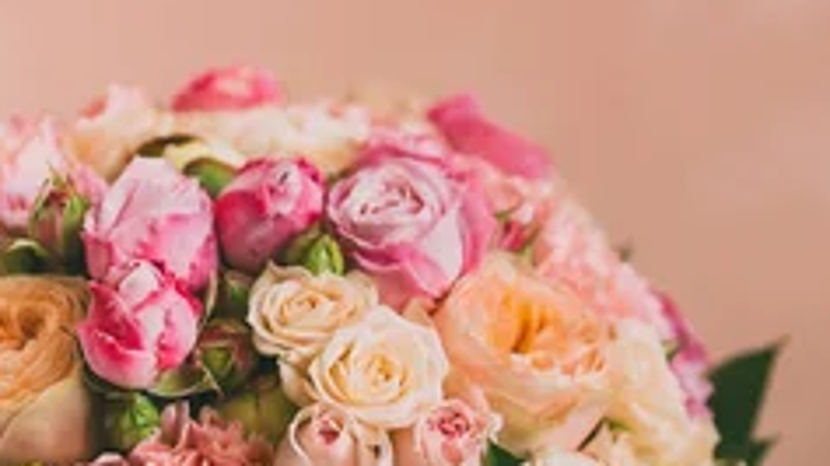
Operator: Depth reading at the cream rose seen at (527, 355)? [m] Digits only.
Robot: 1.19
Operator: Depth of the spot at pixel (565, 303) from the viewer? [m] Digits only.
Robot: 1.20
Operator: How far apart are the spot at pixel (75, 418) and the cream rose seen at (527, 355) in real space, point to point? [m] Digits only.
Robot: 0.10
